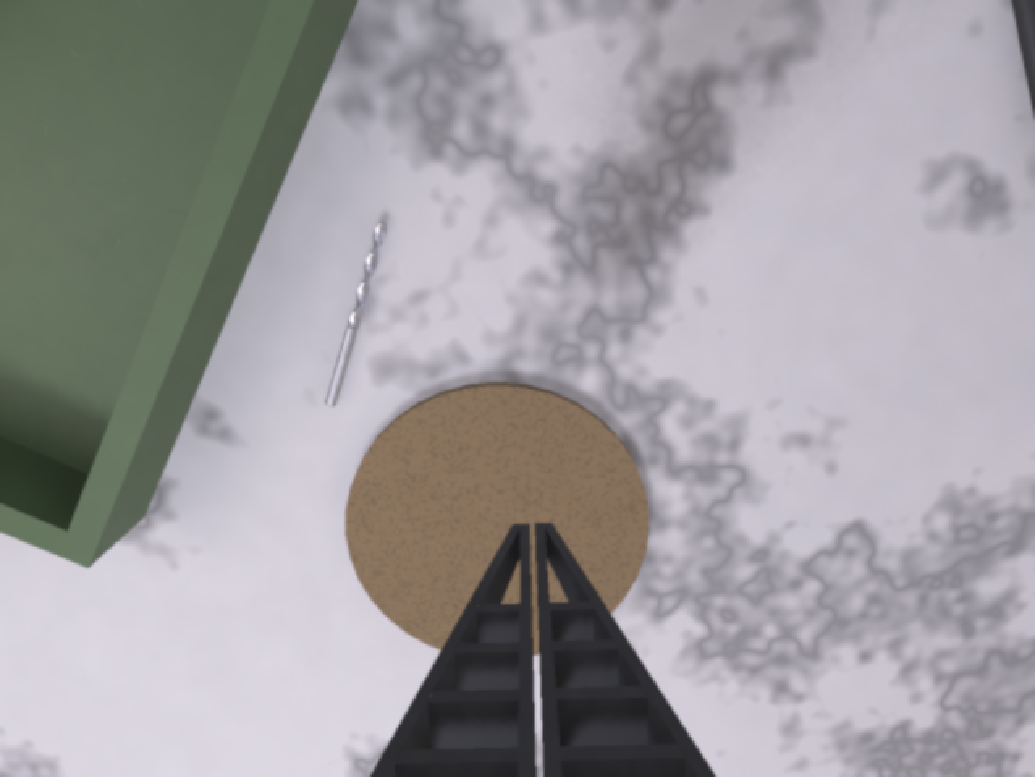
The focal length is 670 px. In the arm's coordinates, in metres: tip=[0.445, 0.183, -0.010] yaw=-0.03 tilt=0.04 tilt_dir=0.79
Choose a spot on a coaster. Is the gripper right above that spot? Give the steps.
Coaster: at (482, 484)
Spot straight below the gripper: (525, 451)
Gap right in the image ≈ -0.013 m
Gap up in the image ≈ -0.010 m
Image right, in the arm's axes = (cos(yaw), sin(yaw)) = (cos(-0.03), sin(-0.03)) = (1.000, -0.030)
Image up, in the arm's axes = (-sin(yaw), cos(yaw)) = (0.030, 1.000)
Move = gap right × image right + gap up × image up = -0.013 × (1.000, -0.030) + (-0.010) × (0.030, 1.000) = (-0.013, -0.010) m
Target = tip + move = (0.445, 0.183) + (-0.013, -0.010) = (0.432, 0.173) m
Length of the move = √((-0.013)² + (-0.010)²) = 0.016 m
Lined up (within 0.02 m)? 0.016 < 0.02, so yes
